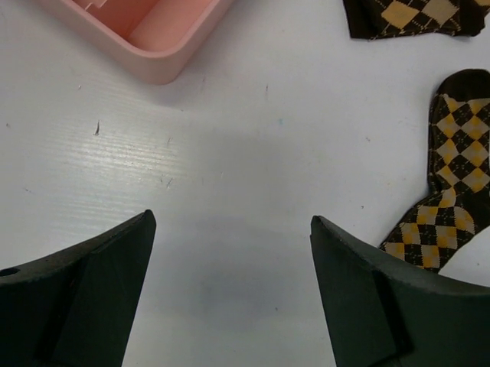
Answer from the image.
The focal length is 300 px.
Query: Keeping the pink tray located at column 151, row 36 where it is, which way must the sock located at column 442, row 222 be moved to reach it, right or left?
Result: left
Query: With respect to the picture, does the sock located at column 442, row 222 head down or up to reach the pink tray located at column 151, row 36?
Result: up
